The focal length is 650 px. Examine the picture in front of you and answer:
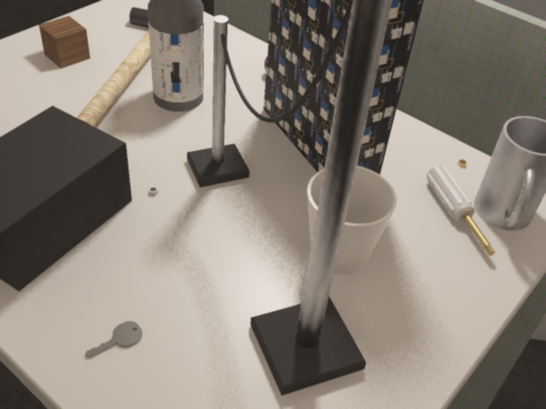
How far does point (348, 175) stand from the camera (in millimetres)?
452

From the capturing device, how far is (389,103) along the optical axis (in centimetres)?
69.5

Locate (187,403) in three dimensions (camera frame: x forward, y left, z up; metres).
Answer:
(0.564, 0.074, -0.173)

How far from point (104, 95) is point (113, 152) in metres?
0.200

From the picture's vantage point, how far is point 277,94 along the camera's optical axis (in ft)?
2.735

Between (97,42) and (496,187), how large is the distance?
24.25 inches

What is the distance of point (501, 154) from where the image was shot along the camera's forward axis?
70.5cm

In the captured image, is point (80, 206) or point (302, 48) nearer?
point (80, 206)

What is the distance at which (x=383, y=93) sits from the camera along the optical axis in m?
0.680

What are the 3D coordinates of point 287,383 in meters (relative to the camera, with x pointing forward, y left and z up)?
(0.569, -0.012, -0.156)

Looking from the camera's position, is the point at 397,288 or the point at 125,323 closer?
the point at 125,323

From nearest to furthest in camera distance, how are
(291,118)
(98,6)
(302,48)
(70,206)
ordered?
(70,206), (302,48), (291,118), (98,6)

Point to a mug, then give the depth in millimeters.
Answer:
(514, 175), 701 millimeters

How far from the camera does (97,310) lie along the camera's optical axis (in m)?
0.628

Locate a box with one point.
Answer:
(55, 190)

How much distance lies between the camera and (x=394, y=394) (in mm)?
586

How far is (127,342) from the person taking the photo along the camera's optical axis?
601 millimetres

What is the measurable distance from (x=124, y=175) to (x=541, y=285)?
0.774 meters

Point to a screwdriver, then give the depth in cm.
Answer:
(455, 202), 74.5 cm

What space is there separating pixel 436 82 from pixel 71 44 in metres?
0.569

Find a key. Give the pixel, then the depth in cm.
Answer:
(119, 337), 60.4 cm
